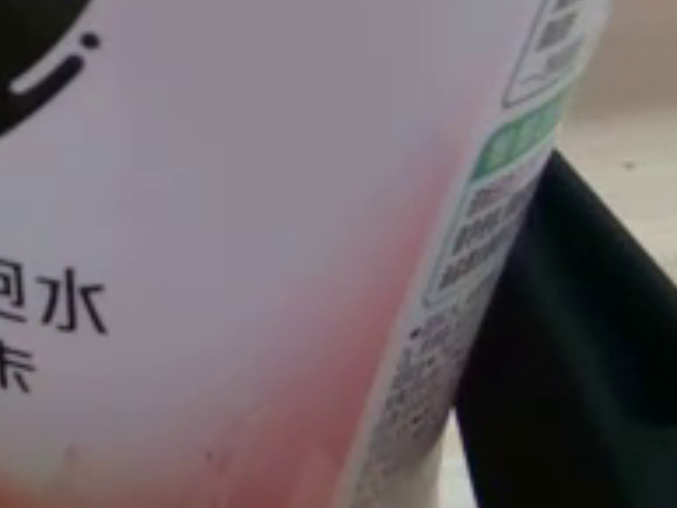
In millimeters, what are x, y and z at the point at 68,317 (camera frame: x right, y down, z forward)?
(-17, 4, 71)

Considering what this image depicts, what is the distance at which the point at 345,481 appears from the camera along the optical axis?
0.292ft

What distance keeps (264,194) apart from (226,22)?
12 mm

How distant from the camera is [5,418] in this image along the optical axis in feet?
0.257

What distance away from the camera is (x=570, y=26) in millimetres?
71

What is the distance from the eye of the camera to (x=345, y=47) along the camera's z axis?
0.061m

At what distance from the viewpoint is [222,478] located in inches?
3.26

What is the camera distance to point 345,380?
8.1 centimetres

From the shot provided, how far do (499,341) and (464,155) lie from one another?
35mm

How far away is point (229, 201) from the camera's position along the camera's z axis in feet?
0.217

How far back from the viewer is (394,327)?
0.262 ft

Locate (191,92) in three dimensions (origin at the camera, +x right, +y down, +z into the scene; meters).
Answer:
(-0.008, -0.008, 0.061)

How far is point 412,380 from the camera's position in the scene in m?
0.086

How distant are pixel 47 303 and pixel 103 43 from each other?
19 millimetres

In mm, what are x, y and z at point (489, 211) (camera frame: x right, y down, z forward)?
(9, -3, 79)
